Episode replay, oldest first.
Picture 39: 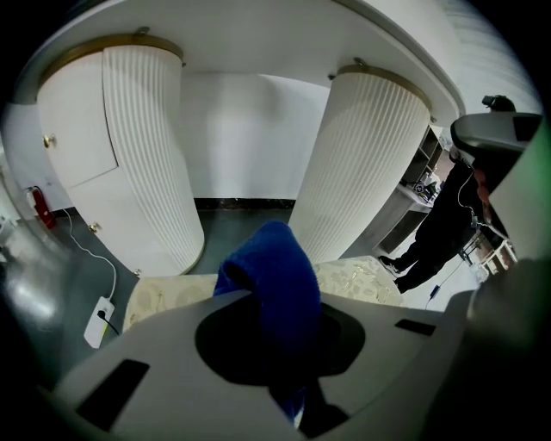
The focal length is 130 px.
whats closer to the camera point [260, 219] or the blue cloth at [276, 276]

the blue cloth at [276, 276]

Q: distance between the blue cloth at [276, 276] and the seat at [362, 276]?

12.6 cm

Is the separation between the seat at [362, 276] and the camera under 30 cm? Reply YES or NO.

YES

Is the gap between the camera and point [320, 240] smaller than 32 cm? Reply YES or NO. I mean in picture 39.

NO

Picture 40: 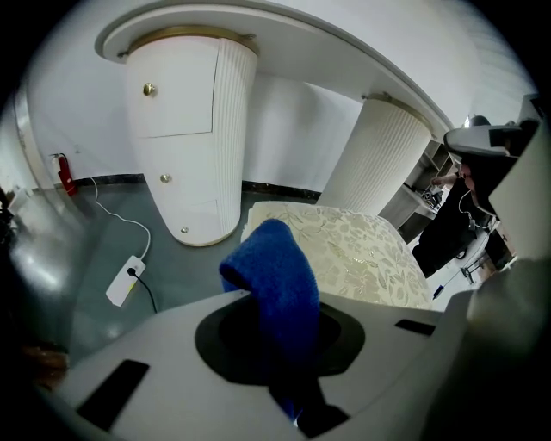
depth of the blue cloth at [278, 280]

8.5 cm

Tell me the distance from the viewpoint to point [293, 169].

84.3 cm

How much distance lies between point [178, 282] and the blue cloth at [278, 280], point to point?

57.2 cm

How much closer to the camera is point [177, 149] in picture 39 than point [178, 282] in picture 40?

14.9 cm

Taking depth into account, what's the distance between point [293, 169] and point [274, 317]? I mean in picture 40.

88.5 cm

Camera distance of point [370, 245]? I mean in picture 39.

86.2 cm

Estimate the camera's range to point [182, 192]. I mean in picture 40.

34.2 cm

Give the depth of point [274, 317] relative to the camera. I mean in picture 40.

7.3 cm

